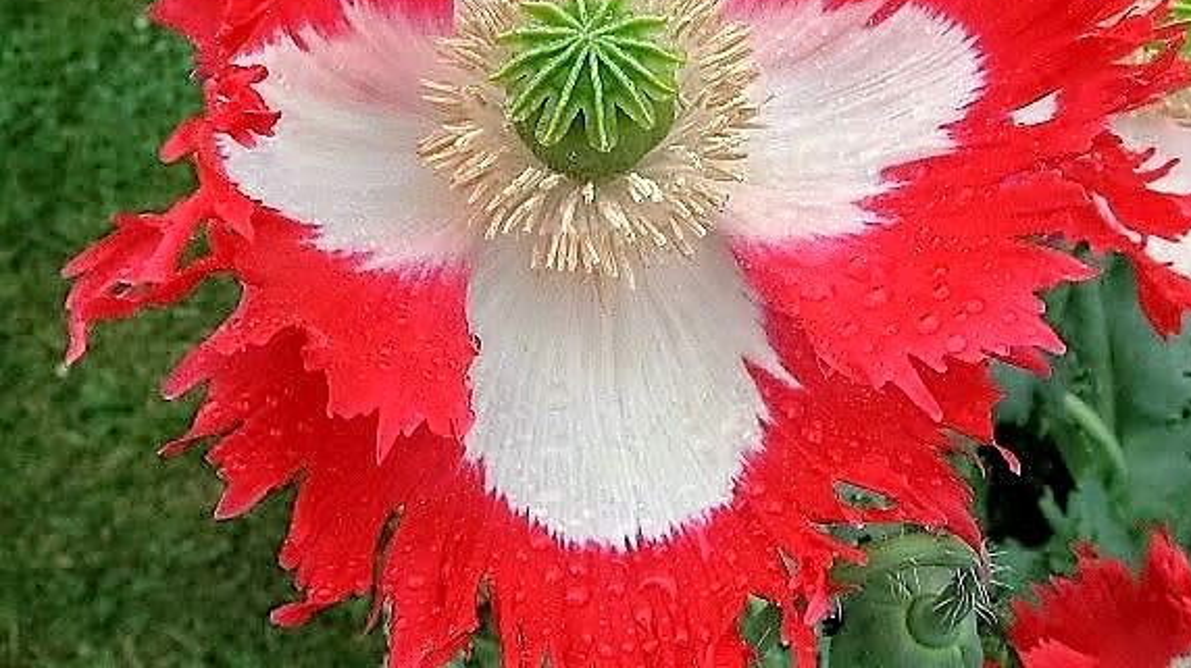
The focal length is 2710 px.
depth of the ring of stamens at (619, 198) (cm) = 28.2
